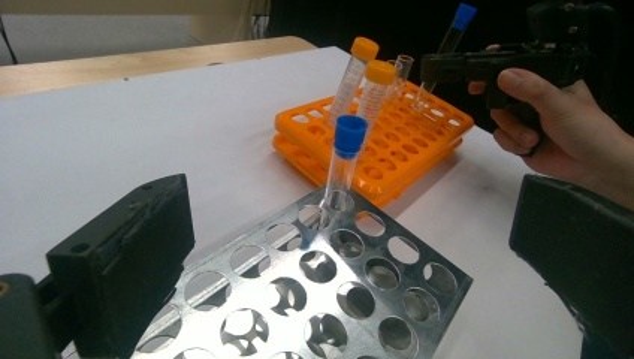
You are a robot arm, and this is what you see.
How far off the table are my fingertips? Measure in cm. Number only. 13.0
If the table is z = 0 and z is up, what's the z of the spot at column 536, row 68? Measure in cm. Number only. 14.4
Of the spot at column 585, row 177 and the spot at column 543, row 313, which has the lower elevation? spot at column 543, row 313
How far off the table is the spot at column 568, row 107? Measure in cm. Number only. 12.4
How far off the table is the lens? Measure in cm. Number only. 20.4
